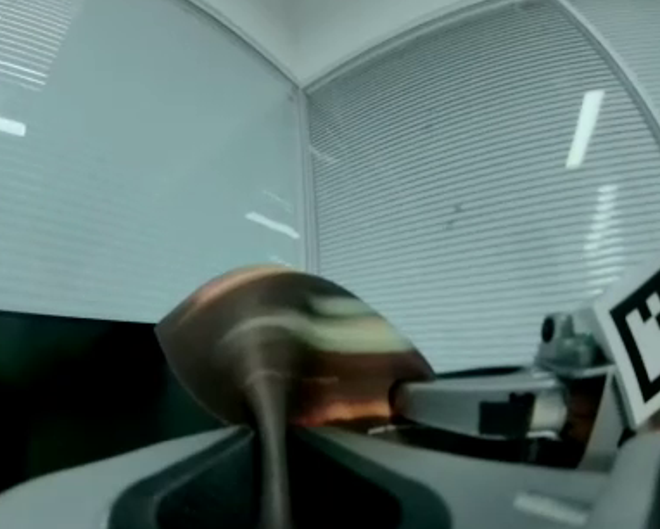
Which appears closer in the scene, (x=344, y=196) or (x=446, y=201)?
(x=446, y=201)

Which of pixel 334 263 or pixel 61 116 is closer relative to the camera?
pixel 61 116

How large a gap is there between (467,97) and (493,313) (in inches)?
24.67

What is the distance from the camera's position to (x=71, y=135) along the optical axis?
1.054ft

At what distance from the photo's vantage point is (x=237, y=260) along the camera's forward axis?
0.650m

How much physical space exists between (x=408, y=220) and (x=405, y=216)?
15mm

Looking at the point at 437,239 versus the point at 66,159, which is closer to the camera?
the point at 66,159

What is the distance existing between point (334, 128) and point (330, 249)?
468 mm

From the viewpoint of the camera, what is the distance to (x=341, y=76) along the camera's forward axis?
0.991m

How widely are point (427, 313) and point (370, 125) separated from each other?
0.640 meters

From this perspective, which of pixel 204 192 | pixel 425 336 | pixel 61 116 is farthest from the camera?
pixel 425 336

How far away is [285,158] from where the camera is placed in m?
0.939

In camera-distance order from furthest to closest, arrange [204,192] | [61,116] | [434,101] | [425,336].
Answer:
[434,101] → [425,336] → [204,192] → [61,116]

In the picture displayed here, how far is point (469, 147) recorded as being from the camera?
0.717 metres

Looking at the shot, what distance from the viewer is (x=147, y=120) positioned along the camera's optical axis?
47.6cm

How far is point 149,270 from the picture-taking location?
431mm

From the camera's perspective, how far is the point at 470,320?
2.081 feet

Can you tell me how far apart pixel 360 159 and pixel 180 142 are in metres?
0.564

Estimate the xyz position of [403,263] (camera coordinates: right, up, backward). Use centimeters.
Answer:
(20.5, 0.4, -74.8)

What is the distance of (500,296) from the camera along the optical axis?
61.5 cm

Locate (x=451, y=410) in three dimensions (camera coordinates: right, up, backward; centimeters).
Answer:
(7.1, -7.6, -13.0)

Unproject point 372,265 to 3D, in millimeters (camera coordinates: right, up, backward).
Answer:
(125, -2, -789)

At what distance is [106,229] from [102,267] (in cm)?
7.4
